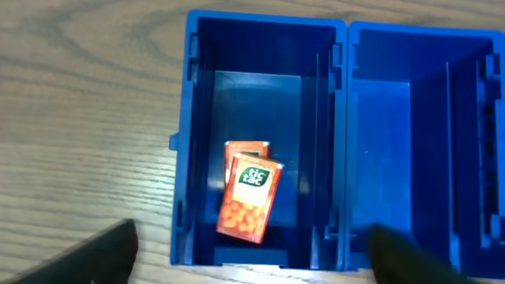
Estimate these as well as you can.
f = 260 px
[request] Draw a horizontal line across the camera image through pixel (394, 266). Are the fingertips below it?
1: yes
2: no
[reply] 2: no
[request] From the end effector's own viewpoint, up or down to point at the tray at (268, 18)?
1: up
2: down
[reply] 1: up
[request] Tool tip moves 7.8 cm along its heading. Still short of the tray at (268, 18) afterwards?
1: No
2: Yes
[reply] 2: Yes
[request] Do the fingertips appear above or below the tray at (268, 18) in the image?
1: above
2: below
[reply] 2: below
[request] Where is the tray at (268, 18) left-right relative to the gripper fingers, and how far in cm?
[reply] right by 0.6 cm
